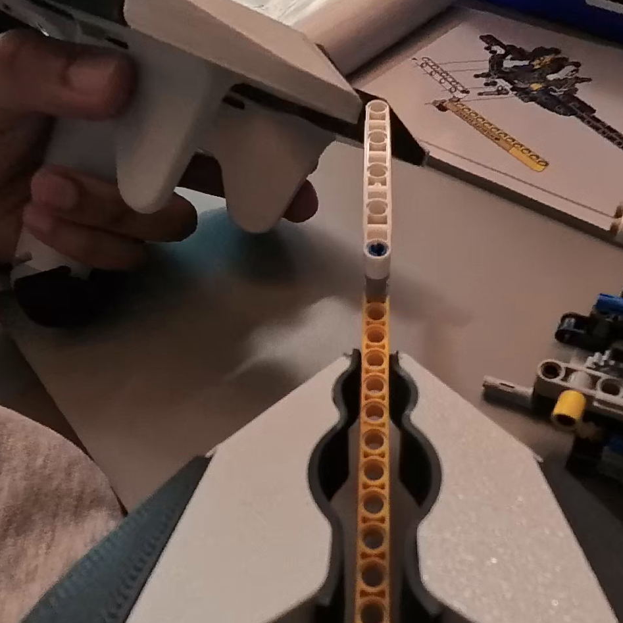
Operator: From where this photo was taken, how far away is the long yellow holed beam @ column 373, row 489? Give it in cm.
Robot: ~11.2 cm
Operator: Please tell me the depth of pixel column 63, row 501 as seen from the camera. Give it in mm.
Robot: ~159 mm
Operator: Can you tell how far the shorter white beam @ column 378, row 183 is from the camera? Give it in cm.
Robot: ~16.1 cm
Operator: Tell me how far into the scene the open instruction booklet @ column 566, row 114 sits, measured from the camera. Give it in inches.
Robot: ~10.3 in
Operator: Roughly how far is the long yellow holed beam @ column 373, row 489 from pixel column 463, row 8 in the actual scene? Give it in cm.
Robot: ~33.3 cm
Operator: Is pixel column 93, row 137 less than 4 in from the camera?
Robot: No
